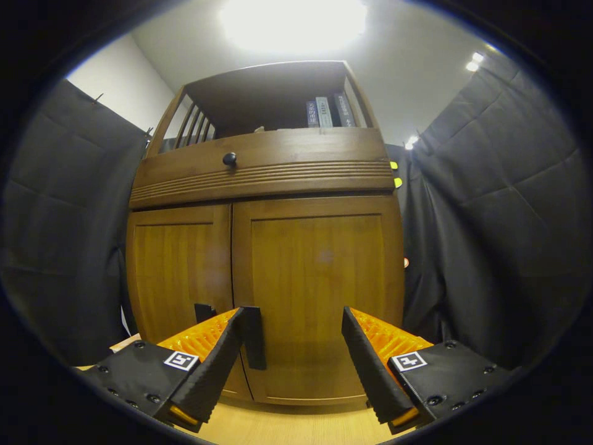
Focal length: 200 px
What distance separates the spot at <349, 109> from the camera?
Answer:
Maybe 50.4cm.
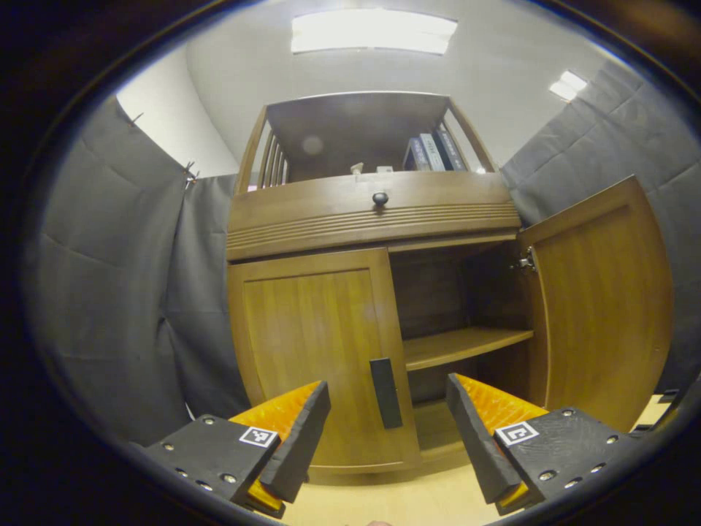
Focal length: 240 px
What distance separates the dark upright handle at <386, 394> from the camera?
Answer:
Maybe 29.9cm.
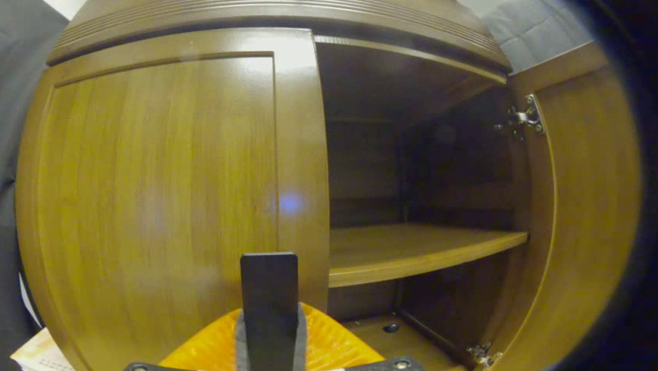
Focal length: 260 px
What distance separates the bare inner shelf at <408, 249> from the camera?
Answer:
Maybe 28.0cm.
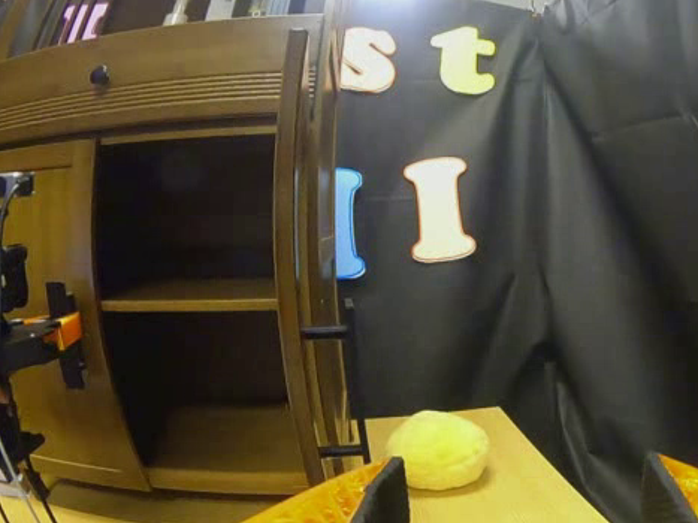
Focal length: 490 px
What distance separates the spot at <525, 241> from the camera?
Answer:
Maybe 131.8cm.
